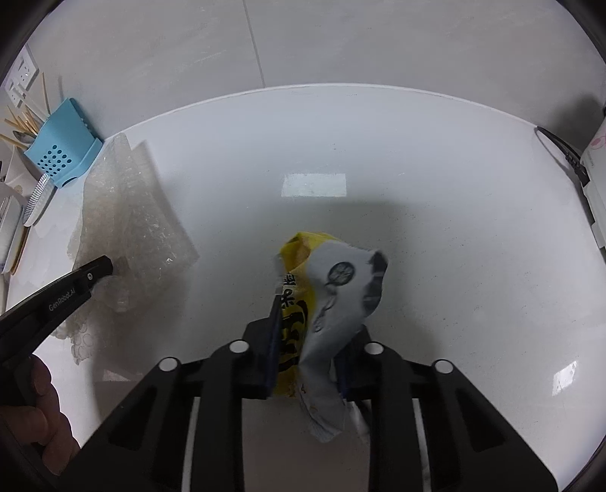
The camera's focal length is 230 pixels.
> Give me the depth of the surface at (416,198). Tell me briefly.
Close to 153mm.
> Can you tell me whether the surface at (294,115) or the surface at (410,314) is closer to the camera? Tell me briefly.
The surface at (410,314), by the look of it.
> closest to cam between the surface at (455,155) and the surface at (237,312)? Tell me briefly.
The surface at (237,312) is nearer.
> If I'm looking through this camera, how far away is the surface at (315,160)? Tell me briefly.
The depth is 176mm.
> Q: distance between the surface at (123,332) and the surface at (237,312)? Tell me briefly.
Just about 105mm.
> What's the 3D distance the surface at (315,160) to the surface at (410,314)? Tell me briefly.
It's about 131mm.
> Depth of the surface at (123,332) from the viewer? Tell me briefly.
129mm.
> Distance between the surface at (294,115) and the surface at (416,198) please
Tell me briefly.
About 141mm, straight-line.
